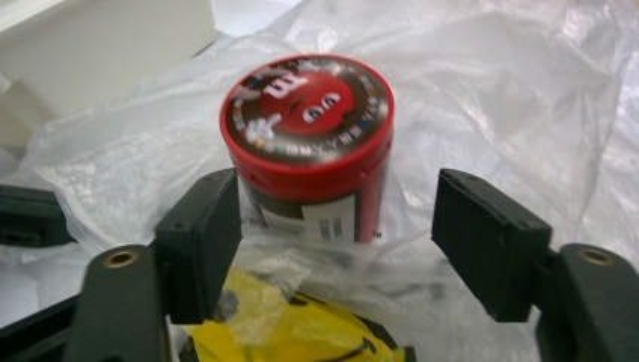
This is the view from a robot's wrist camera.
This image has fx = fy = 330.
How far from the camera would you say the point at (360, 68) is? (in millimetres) 123 millimetres.
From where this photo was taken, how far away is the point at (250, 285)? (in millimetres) 121 millimetres.
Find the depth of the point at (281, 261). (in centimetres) 12.5 centimetres.
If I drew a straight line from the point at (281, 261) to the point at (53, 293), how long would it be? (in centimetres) 12.4 centimetres.
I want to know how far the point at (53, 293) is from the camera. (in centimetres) 16.0 centimetres.
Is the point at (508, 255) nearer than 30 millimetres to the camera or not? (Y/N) N.
